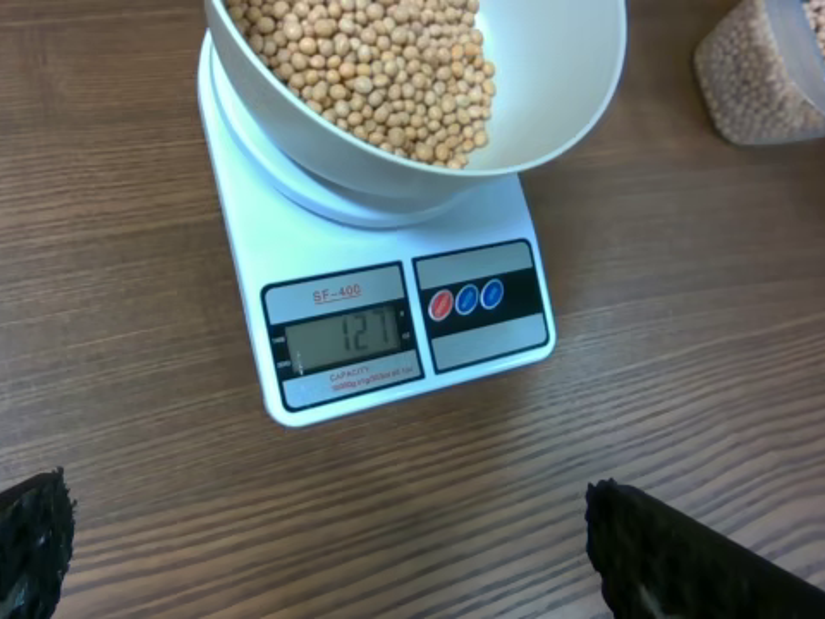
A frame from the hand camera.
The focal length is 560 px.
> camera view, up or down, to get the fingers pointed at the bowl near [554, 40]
Up.
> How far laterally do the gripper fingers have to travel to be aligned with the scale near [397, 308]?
Right by 0.025 m.
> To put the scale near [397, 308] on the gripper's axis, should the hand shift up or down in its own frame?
Down.
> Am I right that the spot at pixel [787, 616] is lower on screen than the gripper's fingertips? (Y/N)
Y.
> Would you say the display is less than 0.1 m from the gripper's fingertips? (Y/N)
N.
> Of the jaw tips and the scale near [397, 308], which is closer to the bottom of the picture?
The jaw tips.
